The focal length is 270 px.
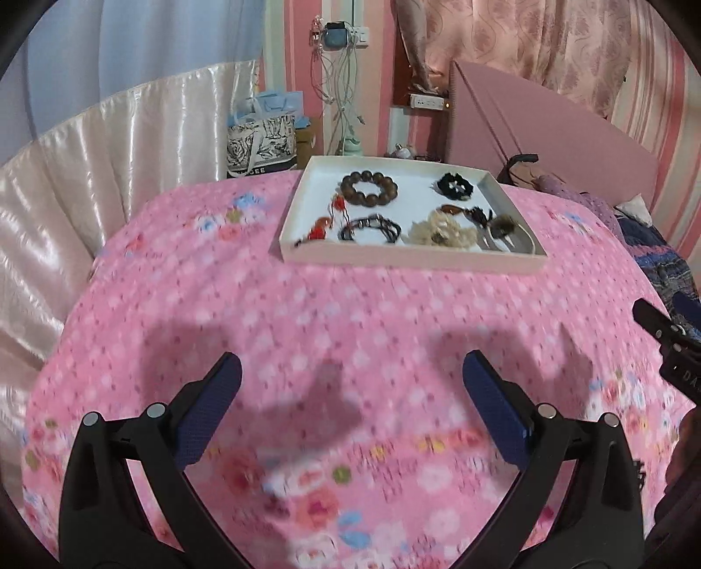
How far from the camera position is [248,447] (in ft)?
0.542

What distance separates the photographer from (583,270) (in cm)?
29.9

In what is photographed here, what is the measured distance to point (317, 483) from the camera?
150 millimetres

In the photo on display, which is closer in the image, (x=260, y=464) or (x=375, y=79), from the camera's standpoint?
(x=260, y=464)

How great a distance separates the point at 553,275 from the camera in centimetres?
29.6

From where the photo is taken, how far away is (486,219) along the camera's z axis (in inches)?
14.02

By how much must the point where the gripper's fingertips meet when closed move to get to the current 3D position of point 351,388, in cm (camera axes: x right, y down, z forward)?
(0.2, 5.3, 7.5)

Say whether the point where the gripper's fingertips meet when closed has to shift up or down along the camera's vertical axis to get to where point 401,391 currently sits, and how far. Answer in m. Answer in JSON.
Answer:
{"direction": "down", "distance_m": 0.056}

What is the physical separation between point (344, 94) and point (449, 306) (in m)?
1.053

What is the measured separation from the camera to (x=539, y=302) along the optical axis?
10.54 inches

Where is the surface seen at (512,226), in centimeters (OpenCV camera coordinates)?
(22.4, -7.3, 32.0)

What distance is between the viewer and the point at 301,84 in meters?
0.901

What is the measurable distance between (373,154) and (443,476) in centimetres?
122.8

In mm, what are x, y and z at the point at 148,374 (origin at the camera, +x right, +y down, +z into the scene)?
(-189, 89, 191)

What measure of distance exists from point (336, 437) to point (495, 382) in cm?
14.0

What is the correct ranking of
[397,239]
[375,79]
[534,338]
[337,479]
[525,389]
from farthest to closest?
1. [375,79]
2. [397,239]
3. [534,338]
4. [525,389]
5. [337,479]

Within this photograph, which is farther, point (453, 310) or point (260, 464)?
point (453, 310)

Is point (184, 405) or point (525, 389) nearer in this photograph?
point (184, 405)

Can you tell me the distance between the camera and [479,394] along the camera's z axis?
0.090 metres

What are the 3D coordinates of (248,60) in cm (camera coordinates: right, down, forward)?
(-41.4, -88.9, 77.3)

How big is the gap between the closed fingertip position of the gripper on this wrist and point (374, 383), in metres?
0.095

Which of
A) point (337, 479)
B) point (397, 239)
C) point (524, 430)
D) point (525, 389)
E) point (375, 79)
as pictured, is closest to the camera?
point (524, 430)

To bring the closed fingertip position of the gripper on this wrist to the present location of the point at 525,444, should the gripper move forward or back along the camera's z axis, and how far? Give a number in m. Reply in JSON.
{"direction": "back", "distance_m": 0.075}

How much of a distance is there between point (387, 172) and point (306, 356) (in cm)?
35.7

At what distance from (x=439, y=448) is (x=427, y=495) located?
39mm

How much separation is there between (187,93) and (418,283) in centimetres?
62.3

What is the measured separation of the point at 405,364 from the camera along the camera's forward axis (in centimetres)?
22.1
